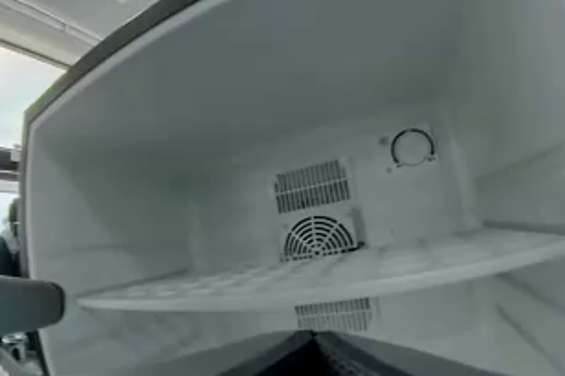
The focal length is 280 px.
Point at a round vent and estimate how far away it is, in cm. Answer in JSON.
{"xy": [320, 233], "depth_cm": 30.6}
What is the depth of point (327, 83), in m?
0.22
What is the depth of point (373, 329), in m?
0.30
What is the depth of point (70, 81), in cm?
15.1
